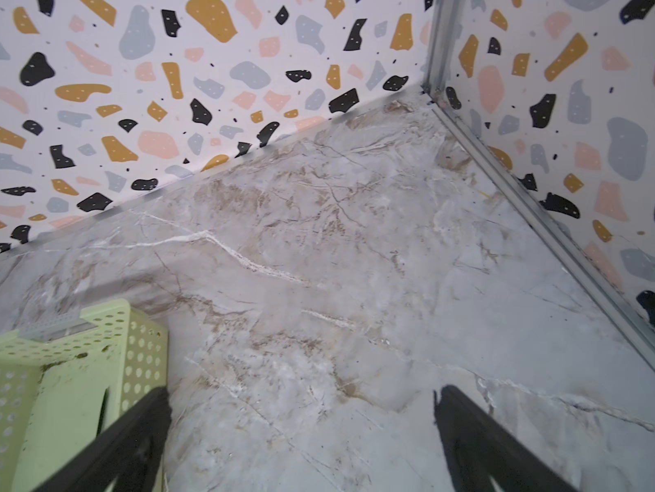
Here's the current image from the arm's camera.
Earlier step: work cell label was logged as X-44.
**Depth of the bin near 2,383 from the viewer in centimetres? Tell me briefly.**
The camera is 30.1 centimeters from the bin near 2,383.

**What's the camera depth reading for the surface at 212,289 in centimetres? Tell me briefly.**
37.3 centimeters.

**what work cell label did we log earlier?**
The logged work cell label was X-44.

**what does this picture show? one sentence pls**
A wrist-camera view of a mostly empty marble-look surface enclosed by terrazzo-patterned panels, with part of a light yellow-green plastic basket at the lower left.

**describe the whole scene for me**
The camera looks down at a grey marble-patterned surface with white and brown veining. Two white panels with a colourful terrazzo print meet at a corner behind it, with metal-looking edging. A pale yellow-green perforated plastic basket is partly in view at the lower left, and dark gripper fingers show at the bottom edge.

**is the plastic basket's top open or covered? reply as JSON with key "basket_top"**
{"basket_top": "open"}

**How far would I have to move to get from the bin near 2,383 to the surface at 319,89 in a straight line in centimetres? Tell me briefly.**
Roughly 57.9 centimeters in a straight line.

